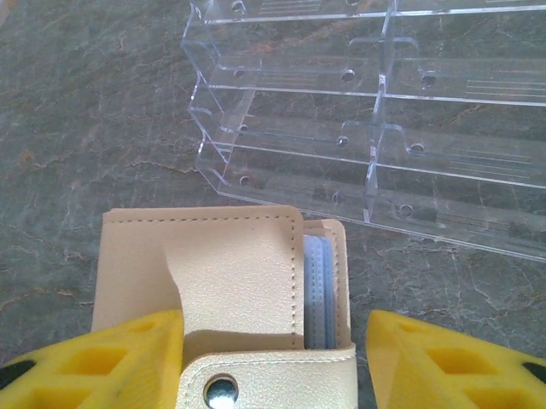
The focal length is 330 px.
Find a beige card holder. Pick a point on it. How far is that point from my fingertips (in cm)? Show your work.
Where the fingertips would meet: pixel (277, 327), depth ~ 9.3 cm
Beige card holder: pixel (217, 268), depth ~ 9.3 cm
Ahead = object depth - fingertip depth = 9.3 - 9.3 = 0.0 cm
Right of the fingertips ~ -1.7 cm
Down from the fingertips ~ -1.6 cm
Straight-line distance = sqrt(ahead**2 + right**2 + down**2) = sqrt(0.0**2 + (-1.7)**2 + (-1.6)**2) = 2.3 cm
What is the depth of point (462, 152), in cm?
17.5
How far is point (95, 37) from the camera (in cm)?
33.3
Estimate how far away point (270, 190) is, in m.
0.207
